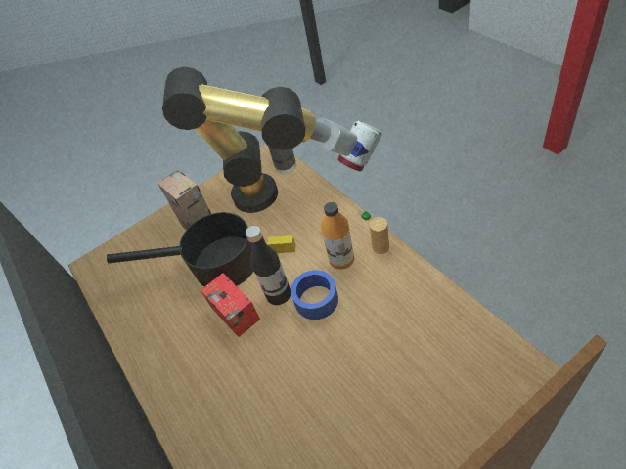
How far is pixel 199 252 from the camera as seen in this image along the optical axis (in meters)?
1.262

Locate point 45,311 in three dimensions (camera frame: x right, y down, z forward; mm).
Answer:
(-482, 138, 891)

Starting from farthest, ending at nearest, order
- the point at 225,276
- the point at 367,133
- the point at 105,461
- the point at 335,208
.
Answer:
the point at 367,133
the point at 225,276
the point at 335,208
the point at 105,461

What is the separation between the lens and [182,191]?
1183 millimetres

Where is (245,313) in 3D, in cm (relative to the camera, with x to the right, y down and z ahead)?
(-14.5, 17.0, 106.7)

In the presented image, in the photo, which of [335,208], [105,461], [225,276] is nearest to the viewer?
[105,461]

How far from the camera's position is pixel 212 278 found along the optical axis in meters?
1.149

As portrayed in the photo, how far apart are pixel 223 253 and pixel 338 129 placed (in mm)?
423

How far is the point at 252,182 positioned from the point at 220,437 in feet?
1.988

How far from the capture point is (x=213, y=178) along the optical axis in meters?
1.451

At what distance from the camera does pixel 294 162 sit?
1.406 m

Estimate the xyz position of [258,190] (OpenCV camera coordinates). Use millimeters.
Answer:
(-144, -118, 1311)

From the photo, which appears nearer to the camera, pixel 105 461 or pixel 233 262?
pixel 105 461

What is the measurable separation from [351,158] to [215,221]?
0.378m

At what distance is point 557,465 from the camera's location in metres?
1.507

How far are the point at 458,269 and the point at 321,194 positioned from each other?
0.916 meters

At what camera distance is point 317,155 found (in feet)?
8.504

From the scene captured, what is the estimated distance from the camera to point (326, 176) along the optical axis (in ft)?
8.145

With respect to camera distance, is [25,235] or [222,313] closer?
[222,313]

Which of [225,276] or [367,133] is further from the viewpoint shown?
[367,133]

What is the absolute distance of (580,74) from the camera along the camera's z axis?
198.4 cm

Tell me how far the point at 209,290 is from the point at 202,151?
182.2cm

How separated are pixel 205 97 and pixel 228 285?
41.5cm
